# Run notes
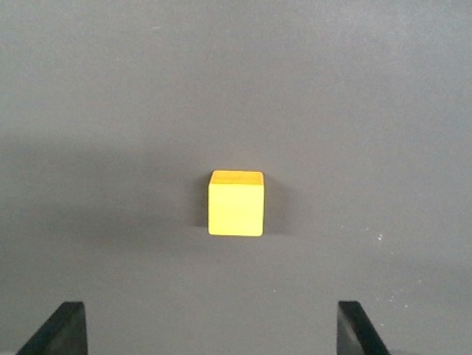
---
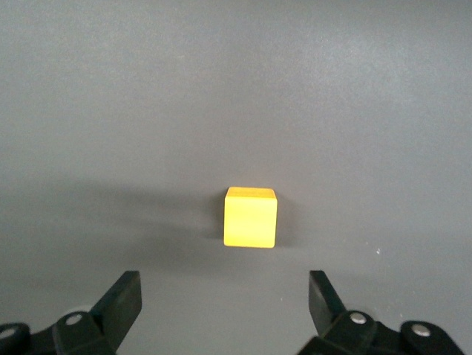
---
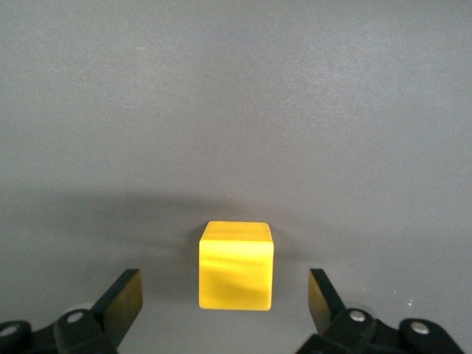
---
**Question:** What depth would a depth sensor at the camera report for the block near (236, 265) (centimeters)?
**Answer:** 19.2 centimeters

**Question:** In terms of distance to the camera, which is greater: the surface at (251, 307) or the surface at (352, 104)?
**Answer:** The surface at (352, 104)

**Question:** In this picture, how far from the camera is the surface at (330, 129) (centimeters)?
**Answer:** 23.0 centimeters

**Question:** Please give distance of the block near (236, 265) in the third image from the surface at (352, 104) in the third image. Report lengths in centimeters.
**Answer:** 15.4 centimeters

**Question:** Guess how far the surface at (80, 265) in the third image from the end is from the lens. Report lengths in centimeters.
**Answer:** 47.2 centimeters

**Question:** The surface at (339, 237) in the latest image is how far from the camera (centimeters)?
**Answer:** 24.1 centimeters

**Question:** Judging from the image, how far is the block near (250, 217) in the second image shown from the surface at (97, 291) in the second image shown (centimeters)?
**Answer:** 22.2 centimeters

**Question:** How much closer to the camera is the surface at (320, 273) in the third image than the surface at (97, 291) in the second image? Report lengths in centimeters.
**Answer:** 20.9 centimeters

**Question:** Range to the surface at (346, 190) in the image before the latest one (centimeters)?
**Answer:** 32.1 centimeters

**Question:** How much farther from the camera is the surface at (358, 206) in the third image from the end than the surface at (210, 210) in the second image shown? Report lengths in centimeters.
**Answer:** 11.8 centimeters

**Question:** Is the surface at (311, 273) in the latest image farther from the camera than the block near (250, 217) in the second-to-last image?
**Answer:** No

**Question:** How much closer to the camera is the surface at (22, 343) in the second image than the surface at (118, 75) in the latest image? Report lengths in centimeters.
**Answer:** 12.9 centimeters

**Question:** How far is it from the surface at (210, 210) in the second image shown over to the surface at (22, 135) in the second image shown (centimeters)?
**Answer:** 22.8 centimeters

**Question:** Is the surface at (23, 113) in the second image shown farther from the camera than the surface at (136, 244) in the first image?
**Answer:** No

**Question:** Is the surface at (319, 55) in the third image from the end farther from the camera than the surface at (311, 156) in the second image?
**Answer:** Yes

